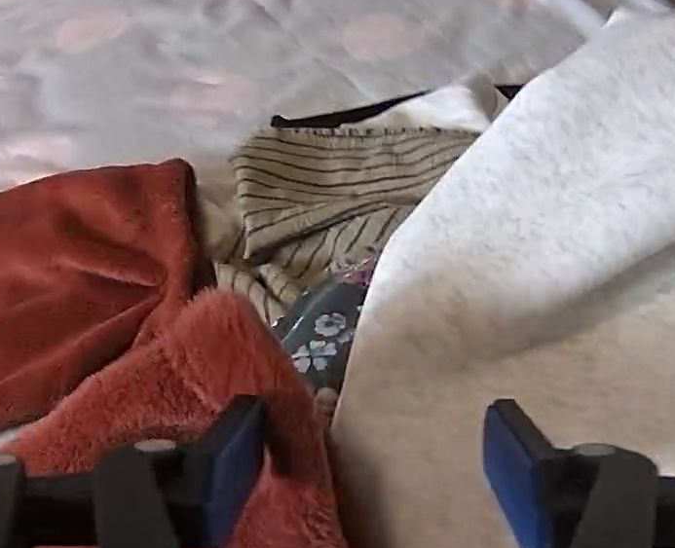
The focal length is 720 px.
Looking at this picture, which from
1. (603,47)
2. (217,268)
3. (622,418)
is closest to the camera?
(622,418)

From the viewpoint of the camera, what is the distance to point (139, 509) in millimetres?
80

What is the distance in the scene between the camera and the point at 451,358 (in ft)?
0.640

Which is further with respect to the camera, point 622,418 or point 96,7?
point 96,7

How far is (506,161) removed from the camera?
0.215 m

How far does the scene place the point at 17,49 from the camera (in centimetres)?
61.5

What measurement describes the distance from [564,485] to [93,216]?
36.5cm

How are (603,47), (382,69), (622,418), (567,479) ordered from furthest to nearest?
(382,69)
(603,47)
(622,418)
(567,479)

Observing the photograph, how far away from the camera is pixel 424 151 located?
16.02 inches

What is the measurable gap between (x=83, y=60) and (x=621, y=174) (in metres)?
0.518

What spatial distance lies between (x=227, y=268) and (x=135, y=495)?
0.993 ft

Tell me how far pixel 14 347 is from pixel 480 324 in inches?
11.54

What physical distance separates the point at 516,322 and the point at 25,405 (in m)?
0.284

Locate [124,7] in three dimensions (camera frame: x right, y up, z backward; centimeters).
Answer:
(-20.2, 24.7, -63.8)

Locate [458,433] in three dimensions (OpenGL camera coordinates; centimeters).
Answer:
(3.0, -4.1, -18.3)

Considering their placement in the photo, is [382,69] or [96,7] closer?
[382,69]

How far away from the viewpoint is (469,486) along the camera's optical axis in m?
0.173

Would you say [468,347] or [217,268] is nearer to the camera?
[468,347]

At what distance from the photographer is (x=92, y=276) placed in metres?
0.403

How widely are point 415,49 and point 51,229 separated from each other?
31.0 centimetres

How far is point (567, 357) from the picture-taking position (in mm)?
189

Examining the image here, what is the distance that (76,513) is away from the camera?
87 millimetres

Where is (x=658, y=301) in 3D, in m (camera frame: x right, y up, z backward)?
(0.087, -0.008, -0.186)
